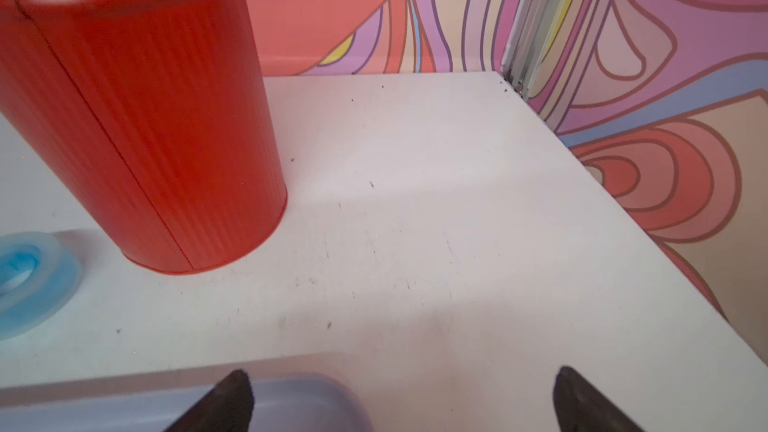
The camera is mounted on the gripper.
In the end effector's frame, what displacement reaches the lavender tray located at (119, 422), in millimeters? Format: JSON Positive means left and down and forward. Answer: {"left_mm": 129, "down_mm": 54, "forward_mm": 21}
I'd like to know the vertical offset, gripper frame, from my fingers' line to the red cup located at (133, 97). I need it in millimeters. Format: JSON Use signs: + is down. Answer: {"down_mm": -69}
how far is the red cup located at (133, 97) in front of gripper along the direction its pointing
I need it in millimeters. Format: JSON Answer: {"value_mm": 66}
From the jaws, how far left or right is the red cup located at (133, 97), in millimeters? Format: JSON Use signs: + is left. Answer: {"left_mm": 110}
